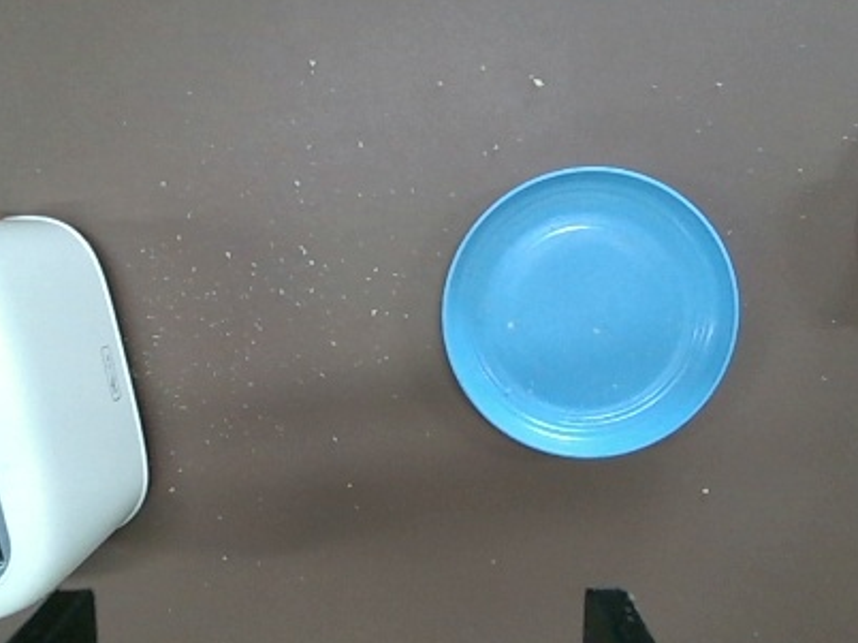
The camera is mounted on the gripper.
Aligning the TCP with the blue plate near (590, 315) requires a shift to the right.
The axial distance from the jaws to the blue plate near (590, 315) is 41.2 centimetres.
